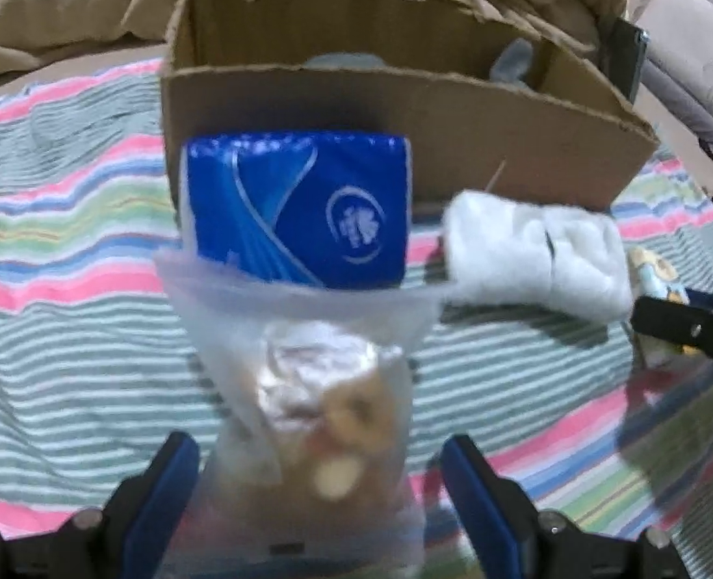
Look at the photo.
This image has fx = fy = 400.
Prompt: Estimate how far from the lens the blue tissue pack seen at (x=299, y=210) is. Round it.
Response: I'd estimate 12 centimeters.

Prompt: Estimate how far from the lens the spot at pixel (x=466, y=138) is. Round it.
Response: I'd estimate 15 centimeters.

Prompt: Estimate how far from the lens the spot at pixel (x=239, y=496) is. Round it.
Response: I'd estimate 9 centimeters.

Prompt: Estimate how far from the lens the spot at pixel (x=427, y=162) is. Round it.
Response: I'd estimate 16 centimeters.

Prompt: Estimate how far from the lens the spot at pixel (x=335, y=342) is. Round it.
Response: I'd estimate 9 centimeters.

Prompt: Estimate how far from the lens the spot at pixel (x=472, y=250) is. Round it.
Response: I'd estimate 13 centimeters.

